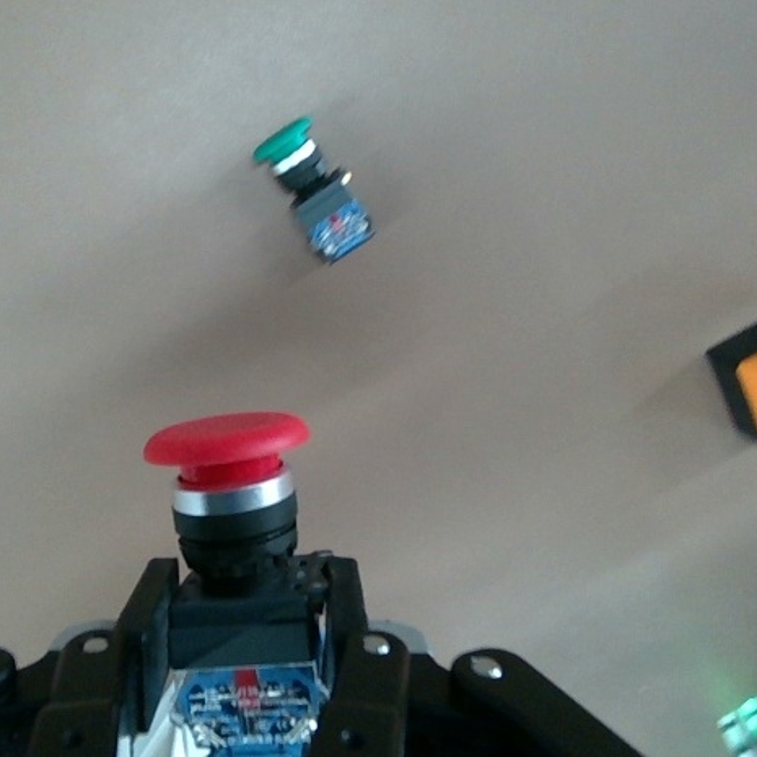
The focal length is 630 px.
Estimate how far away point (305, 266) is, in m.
0.401
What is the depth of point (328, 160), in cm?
38.0
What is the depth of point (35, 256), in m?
0.388
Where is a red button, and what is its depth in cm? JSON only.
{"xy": [230, 448], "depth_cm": 14.3}
